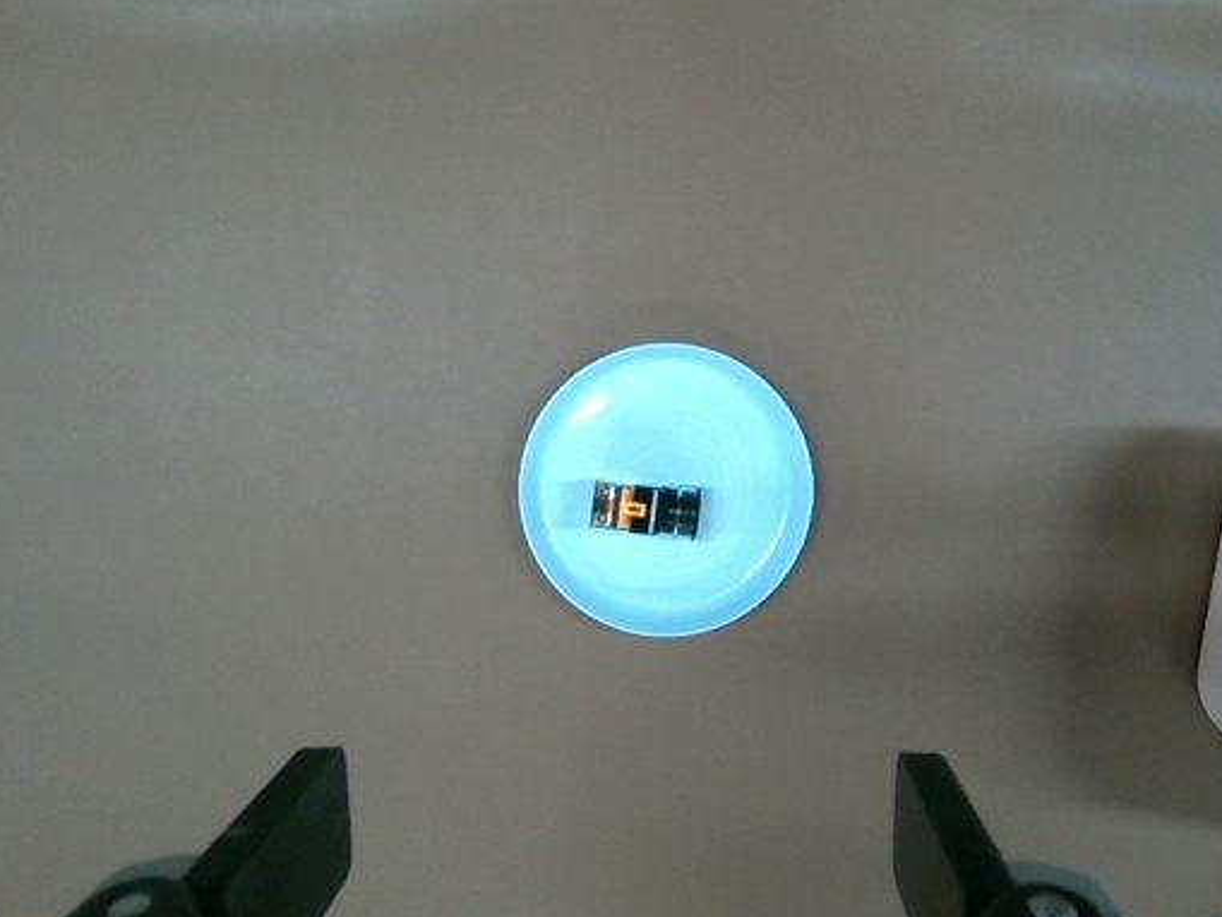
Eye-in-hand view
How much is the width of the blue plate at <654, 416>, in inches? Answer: ~7.3 in
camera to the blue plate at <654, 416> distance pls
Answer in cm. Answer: ~60.2 cm
